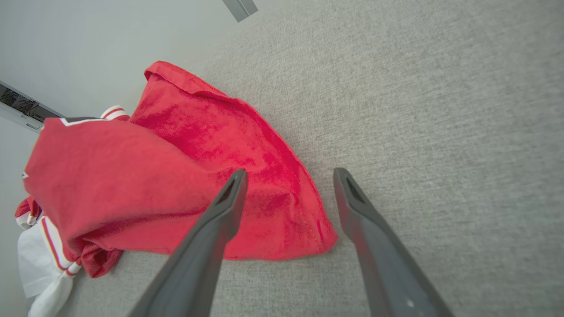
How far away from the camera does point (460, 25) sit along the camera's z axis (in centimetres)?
12.7

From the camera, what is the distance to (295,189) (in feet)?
0.405

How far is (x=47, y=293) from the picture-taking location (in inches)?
7.83

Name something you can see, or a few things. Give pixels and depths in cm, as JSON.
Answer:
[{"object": "garment", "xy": [212, 154], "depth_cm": 16.5}]

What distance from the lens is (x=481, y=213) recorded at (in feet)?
0.283

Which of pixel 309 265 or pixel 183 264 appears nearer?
pixel 183 264

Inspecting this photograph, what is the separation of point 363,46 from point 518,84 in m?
0.094

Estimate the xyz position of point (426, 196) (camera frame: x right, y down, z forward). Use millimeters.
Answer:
(66, 18, 99)

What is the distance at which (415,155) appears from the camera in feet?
0.354

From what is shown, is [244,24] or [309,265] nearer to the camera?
[309,265]

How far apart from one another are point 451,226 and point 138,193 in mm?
170

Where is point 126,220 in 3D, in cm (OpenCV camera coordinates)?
(-11.8, 4.8, 16.1)

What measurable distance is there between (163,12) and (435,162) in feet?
2.691

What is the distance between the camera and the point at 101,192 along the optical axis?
0.471 feet

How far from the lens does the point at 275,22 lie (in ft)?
0.838

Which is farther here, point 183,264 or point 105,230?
point 105,230

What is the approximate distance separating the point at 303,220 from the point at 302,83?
10.8cm

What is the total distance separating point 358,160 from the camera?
0.121m
